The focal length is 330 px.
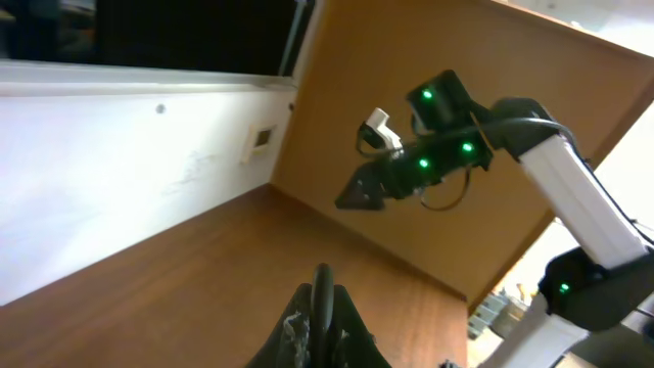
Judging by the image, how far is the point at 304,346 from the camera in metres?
0.062

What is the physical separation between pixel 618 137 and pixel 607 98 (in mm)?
101

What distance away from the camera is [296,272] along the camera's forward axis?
0.884 m

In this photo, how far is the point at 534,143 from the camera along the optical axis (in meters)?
0.388

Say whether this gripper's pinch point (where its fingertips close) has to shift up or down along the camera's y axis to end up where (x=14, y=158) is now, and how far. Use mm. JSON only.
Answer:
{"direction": "up", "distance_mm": 69}

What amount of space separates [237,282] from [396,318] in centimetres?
42.2

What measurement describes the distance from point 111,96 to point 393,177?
0.472m

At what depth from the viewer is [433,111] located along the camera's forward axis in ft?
1.375

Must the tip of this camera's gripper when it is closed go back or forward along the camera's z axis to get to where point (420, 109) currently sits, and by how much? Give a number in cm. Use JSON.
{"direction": "forward", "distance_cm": 33.0}

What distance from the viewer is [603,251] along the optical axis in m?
0.401

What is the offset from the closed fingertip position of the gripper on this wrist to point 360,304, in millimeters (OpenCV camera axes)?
(86, 278, 768)

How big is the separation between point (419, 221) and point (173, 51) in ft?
2.764

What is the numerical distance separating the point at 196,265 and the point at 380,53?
2.561 ft

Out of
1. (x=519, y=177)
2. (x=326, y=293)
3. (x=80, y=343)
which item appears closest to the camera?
(x=326, y=293)

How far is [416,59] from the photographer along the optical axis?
3.151 ft

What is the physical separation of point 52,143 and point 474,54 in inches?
37.47

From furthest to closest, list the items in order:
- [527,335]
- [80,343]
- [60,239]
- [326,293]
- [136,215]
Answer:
[136,215] > [60,239] > [80,343] > [527,335] > [326,293]

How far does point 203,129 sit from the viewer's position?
0.786 metres

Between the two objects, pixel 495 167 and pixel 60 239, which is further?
pixel 495 167

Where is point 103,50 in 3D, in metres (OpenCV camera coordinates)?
(-0.398, -0.238, 0.583)

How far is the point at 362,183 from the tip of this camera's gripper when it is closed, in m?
0.361

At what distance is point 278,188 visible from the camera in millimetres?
1263

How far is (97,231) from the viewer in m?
0.642

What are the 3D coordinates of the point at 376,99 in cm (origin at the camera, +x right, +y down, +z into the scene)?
(15.4, -26.6, 104.1)

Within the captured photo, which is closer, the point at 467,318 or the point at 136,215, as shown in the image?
the point at 136,215

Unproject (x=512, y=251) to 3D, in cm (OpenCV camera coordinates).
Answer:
(56.1, 20.4, 100.0)

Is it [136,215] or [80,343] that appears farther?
[136,215]
